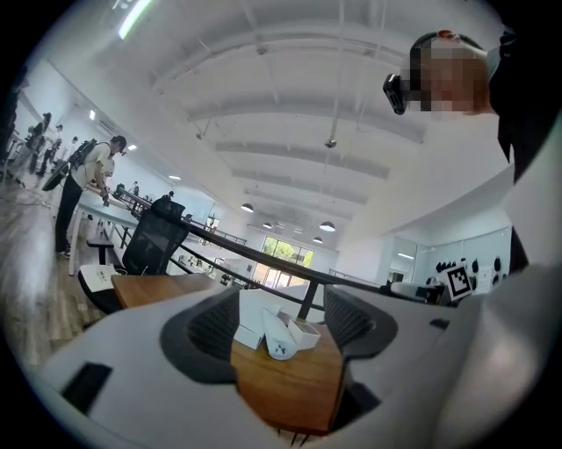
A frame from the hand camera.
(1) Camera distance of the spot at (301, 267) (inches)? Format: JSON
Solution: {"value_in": 34.8}
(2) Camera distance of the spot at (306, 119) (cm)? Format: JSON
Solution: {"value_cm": 232.3}
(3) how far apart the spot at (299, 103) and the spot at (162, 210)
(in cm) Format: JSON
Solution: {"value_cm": 281.8}
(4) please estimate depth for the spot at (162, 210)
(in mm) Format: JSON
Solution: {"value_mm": 898}
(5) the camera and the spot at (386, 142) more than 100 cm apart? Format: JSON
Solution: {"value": true}
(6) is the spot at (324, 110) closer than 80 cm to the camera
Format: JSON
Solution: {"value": false}
